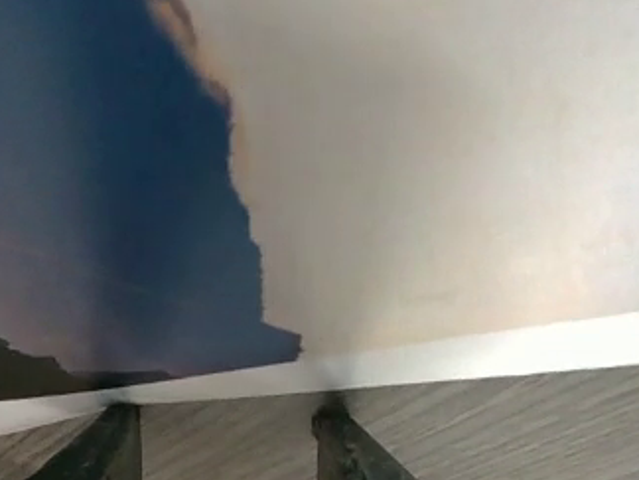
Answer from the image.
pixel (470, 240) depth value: 106 millimeters
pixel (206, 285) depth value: 114 millimeters
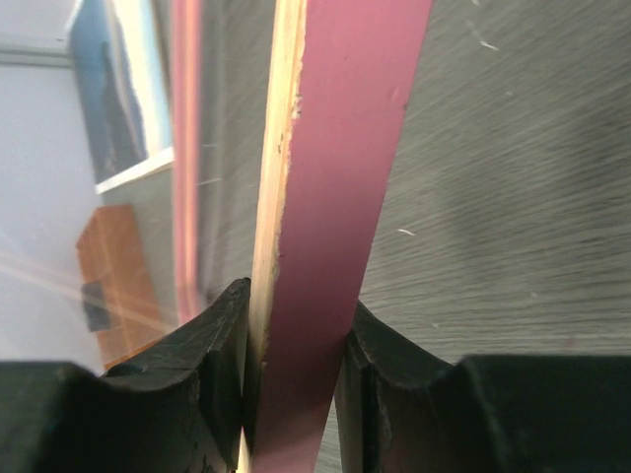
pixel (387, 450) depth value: 63 millimeters
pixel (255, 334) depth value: 105 millimeters
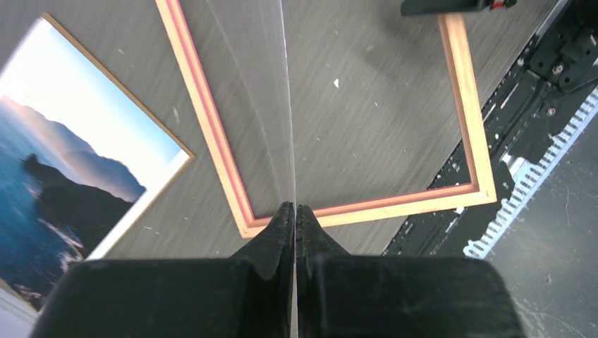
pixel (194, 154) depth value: 461 millimeters
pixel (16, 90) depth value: 464 millimeters
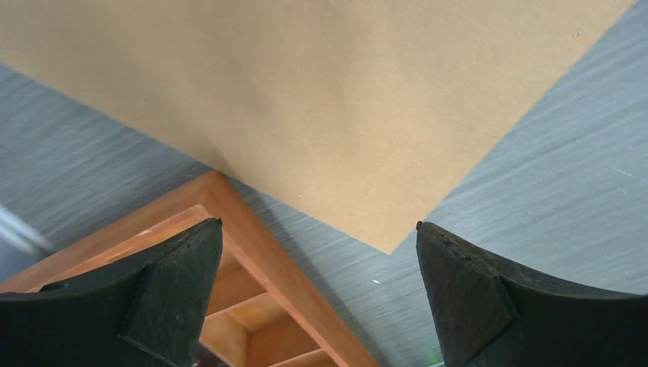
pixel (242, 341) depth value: 321 millimeters
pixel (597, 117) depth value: 237 millimeters
